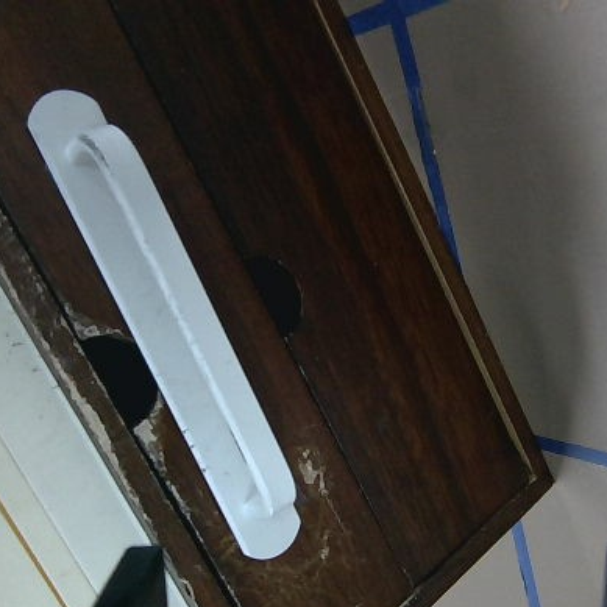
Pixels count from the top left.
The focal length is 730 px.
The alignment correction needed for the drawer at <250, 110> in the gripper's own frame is 5.2 cm left and 11.8 cm up.
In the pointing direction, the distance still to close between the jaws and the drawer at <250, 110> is 19.6 cm.
